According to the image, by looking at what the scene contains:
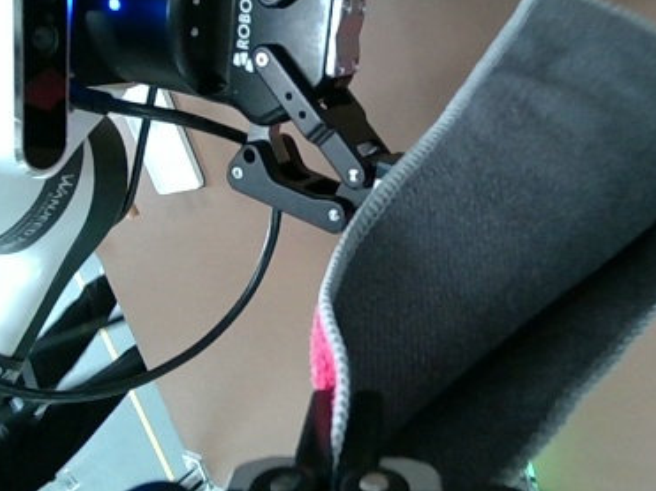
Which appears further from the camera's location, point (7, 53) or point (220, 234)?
point (220, 234)

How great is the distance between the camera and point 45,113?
24.0 centimetres

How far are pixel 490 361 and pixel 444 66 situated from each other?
43.7 cm

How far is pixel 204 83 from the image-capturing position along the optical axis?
27.3cm

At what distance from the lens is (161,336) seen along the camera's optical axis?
46.86 inches

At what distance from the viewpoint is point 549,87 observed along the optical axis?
0.200 metres

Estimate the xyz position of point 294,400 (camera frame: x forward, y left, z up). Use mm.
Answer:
(997, 45, -216)

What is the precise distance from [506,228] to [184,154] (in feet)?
2.469

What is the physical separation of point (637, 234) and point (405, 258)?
0.284 feet

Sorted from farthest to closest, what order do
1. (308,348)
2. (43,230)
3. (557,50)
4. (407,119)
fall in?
1. (308,348)
2. (407,119)
3. (43,230)
4. (557,50)

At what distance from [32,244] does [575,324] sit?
278mm

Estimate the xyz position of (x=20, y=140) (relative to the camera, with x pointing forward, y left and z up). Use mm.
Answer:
(235, 102, 35)

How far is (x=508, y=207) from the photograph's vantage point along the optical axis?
0.196m

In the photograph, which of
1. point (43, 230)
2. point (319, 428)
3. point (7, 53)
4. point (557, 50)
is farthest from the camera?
point (43, 230)

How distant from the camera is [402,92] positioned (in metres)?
0.625

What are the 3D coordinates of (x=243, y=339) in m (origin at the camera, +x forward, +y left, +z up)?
(1.017, 0.119, -0.134)

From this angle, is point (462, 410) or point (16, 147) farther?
point (16, 147)

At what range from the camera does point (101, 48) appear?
268 millimetres

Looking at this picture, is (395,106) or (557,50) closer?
(557,50)

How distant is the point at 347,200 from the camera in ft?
0.887

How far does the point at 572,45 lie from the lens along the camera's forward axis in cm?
20.1

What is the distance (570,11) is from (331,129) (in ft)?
0.318

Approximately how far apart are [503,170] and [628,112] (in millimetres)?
51
